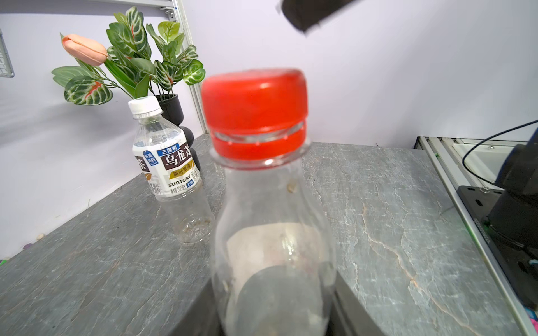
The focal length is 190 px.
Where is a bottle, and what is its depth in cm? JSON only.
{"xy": [161, 151], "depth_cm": 22.4}
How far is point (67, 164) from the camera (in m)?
0.415
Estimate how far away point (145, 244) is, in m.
0.321
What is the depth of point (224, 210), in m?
0.075
